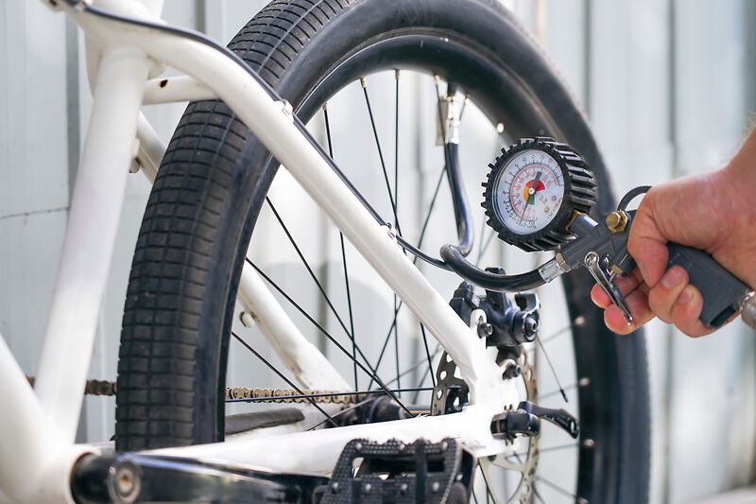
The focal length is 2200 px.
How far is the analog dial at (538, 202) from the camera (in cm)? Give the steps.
Endpoints: (482, 194), (596, 194)
Actual size ≈ 7.8 cm
Apparent size = 596 - 482 = 114 px
Distance = focal length × actual size / apparent size = 2200 × 7.8 / 114 = 150.5 cm
